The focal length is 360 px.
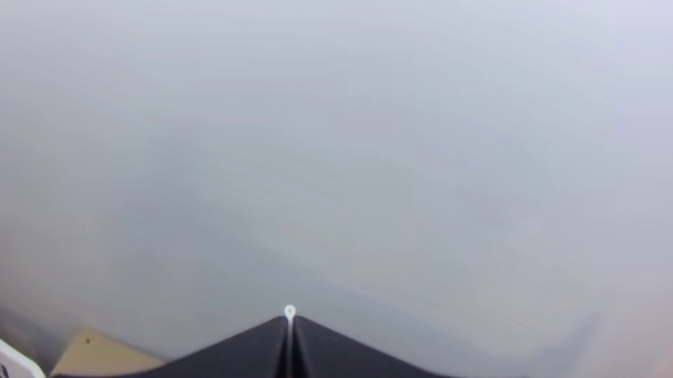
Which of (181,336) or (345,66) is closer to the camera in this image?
(345,66)

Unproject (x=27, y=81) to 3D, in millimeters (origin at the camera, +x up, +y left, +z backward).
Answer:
(157, 384, -323)

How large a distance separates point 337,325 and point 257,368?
0.469m

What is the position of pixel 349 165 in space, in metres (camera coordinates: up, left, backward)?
(0.026, -0.015, -0.408)

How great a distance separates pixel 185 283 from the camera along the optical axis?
45.0 cm

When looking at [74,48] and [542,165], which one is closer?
[74,48]

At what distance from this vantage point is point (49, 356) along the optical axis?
1.599 feet

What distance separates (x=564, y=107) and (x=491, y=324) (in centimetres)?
34.9

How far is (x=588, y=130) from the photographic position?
15.71 inches

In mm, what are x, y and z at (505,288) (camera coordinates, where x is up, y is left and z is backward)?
(-143, -263, -496)

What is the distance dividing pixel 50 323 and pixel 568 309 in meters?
0.934

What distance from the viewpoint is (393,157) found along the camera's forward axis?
0.407m

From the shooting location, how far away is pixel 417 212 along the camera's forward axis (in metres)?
0.437

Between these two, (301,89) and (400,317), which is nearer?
(301,89)

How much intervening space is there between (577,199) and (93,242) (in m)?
0.692

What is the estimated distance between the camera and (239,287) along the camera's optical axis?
0.458 m

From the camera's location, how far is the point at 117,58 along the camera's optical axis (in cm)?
33.2

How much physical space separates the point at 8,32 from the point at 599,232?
0.903 m

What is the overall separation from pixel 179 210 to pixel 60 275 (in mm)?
260

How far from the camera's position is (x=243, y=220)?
0.424 metres

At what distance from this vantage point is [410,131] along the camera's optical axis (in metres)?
0.395
